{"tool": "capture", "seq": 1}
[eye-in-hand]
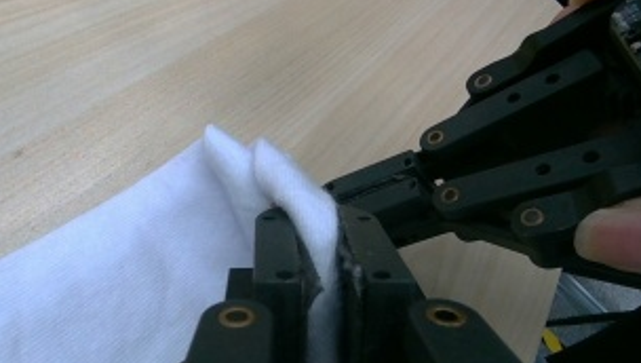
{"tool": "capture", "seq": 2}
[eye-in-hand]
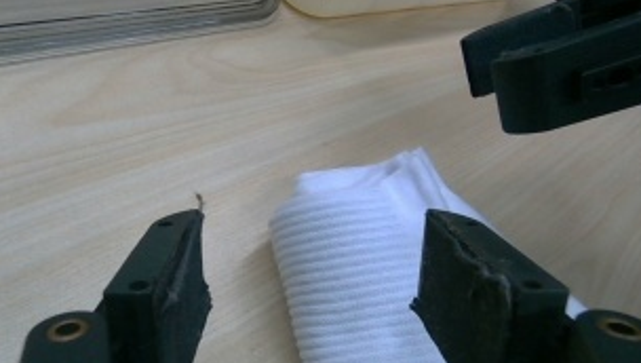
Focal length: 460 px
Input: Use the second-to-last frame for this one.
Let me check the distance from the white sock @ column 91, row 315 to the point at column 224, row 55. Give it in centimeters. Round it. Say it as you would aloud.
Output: Twelve centimetres
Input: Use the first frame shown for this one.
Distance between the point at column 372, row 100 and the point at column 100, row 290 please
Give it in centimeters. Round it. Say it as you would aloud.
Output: Fifteen centimetres
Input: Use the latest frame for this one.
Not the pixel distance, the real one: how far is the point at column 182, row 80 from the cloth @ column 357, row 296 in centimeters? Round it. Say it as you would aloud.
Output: Thirteen centimetres
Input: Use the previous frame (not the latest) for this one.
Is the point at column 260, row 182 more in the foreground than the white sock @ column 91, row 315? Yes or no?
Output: No
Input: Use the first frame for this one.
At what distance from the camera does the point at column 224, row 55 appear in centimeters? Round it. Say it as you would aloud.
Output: Nineteen centimetres
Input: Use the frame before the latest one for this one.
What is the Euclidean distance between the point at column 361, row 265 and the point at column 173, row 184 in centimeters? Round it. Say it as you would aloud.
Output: Nine centimetres
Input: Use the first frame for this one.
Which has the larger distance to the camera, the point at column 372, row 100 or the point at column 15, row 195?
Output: The point at column 372, row 100
